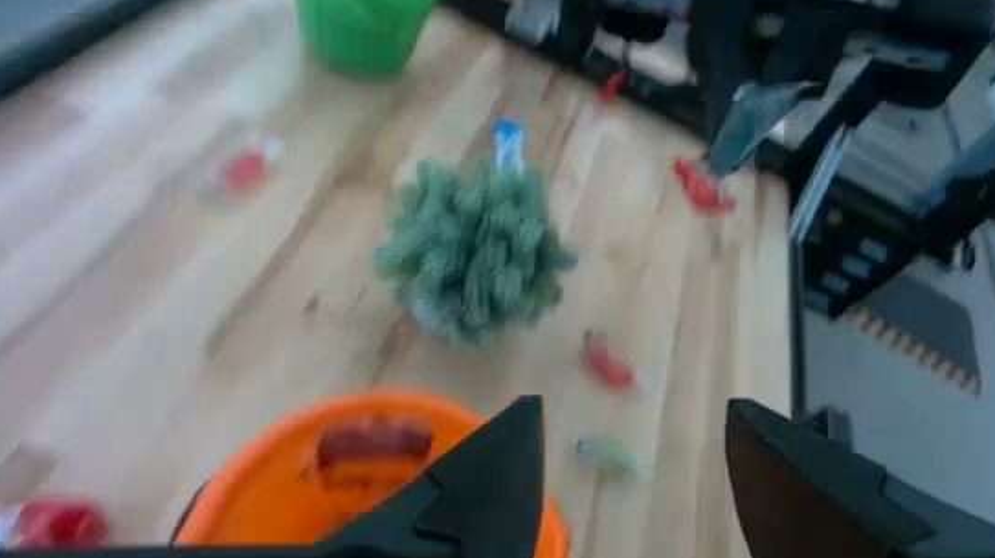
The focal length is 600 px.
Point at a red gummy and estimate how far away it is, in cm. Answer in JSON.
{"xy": [711, 202], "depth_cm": 74.0}
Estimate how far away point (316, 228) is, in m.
0.505
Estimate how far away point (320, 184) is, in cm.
53.1
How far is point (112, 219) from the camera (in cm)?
43.9
